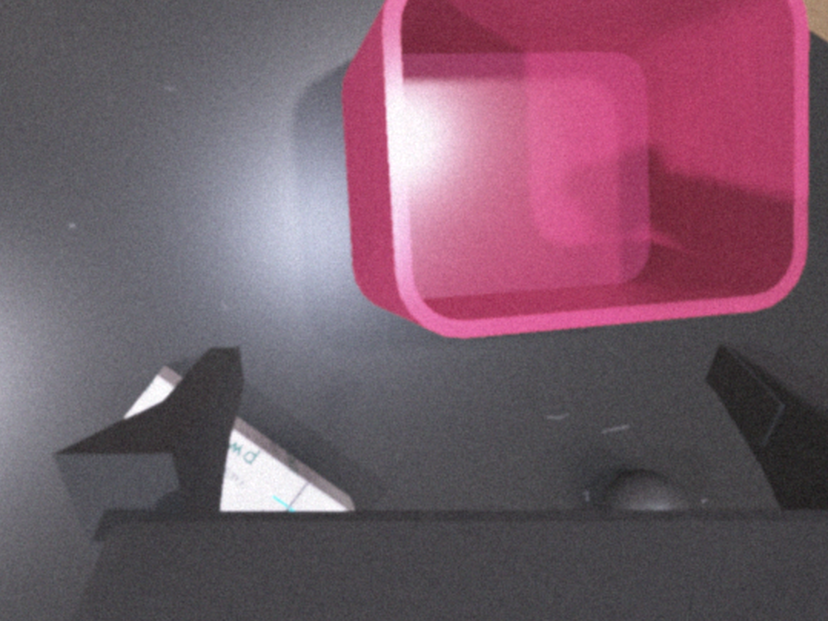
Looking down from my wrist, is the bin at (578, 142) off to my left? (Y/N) N
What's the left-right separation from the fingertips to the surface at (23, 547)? left 7.3 inches
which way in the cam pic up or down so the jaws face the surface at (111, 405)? down
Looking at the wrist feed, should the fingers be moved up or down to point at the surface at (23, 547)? down
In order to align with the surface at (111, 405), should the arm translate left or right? left
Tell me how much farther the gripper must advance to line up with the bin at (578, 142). about 8.3 inches
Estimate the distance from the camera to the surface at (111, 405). about 11.1 inches
